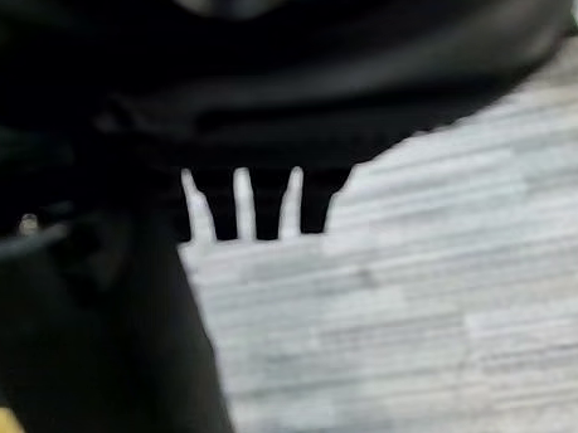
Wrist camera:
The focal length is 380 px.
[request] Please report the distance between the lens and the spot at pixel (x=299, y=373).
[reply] 56.2 cm.
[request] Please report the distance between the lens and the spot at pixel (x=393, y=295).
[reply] 59.6 cm.
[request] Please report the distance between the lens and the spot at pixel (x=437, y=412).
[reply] 52.0 cm.
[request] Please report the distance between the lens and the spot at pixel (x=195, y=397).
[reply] 7.5 cm.
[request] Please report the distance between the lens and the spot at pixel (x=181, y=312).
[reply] 7.1 cm.
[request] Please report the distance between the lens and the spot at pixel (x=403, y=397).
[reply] 53.2 cm.
